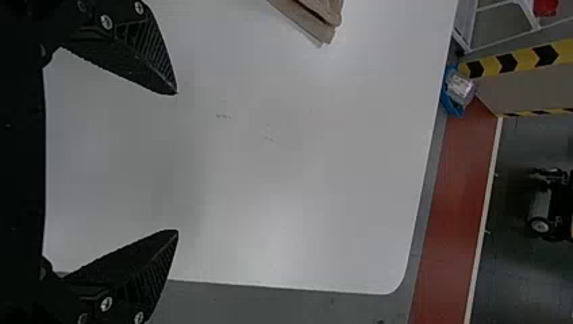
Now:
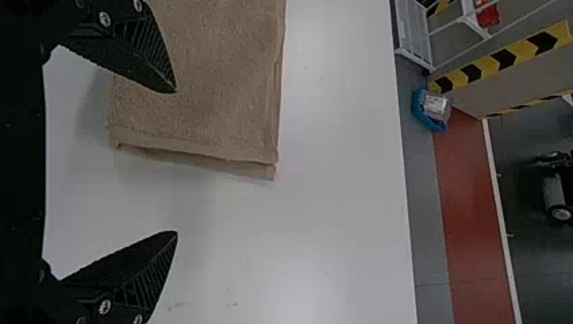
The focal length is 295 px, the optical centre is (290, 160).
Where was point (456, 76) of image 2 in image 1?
[489, 63]
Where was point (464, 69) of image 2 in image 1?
[500, 57]
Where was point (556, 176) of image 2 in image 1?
[547, 191]
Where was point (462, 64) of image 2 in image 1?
[501, 51]
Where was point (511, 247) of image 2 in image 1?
[485, 242]
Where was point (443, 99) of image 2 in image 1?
[470, 83]
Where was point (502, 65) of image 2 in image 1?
[540, 62]
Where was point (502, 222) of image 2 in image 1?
[484, 217]
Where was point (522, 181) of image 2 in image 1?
[515, 187]
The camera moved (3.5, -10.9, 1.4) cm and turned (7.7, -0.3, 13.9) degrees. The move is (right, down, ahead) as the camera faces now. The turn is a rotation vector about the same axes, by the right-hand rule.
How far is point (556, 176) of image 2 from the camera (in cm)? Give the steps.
In image 1: (547, 191)
Lens distortion: small
With the camera's turn undone = (547, 191) rotated by (-7.7, 0.3, -13.9) degrees = (557, 167)
Parallax in y = 167 - 176 = -9 px, too small to triangulate
Estimated depth ~ 328.1 cm
